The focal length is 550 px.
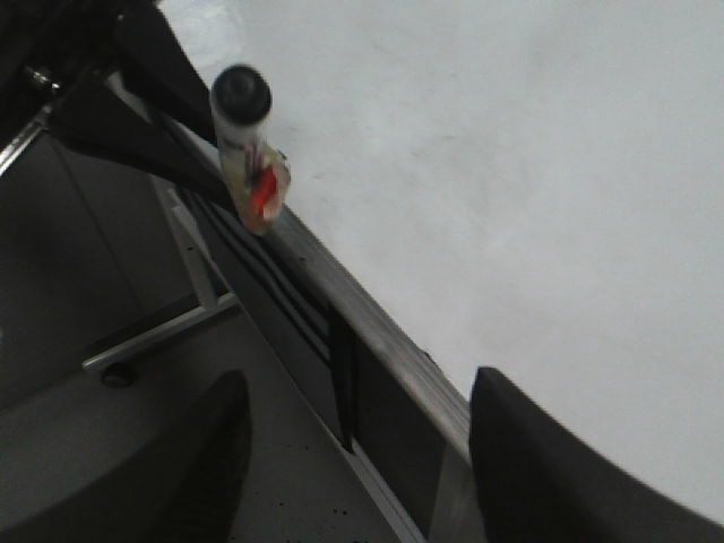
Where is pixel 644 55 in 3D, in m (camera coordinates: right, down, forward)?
(0.134, -0.099, 0.271)

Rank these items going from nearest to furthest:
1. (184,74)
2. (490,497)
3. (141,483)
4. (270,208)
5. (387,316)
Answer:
(141,483) → (490,497) → (184,74) → (270,208) → (387,316)

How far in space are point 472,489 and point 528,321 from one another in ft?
0.290

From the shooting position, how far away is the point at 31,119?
0.194m

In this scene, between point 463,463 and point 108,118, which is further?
point 463,463

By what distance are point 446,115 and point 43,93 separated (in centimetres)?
19.3

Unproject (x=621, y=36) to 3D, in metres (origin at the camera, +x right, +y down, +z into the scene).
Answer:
(0.127, -0.111, 0.278)

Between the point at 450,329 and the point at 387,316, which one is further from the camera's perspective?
the point at 387,316

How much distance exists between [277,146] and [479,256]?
147 millimetres

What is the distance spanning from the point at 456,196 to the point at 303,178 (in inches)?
3.67

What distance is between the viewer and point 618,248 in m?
0.248

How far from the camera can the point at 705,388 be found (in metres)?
0.220

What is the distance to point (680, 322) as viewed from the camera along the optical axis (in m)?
0.230

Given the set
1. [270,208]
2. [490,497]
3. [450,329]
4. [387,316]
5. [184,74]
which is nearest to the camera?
[490,497]

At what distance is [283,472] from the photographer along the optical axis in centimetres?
106.0

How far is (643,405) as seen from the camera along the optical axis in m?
0.227

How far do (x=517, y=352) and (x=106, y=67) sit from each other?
0.200 m

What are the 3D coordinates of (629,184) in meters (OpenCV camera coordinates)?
(0.120, -0.034, 0.255)

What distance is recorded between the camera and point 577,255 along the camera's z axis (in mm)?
253

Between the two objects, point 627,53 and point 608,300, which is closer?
point 608,300

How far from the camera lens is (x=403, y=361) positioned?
0.275 m

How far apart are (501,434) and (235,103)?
0.424ft

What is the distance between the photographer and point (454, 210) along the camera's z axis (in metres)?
0.285
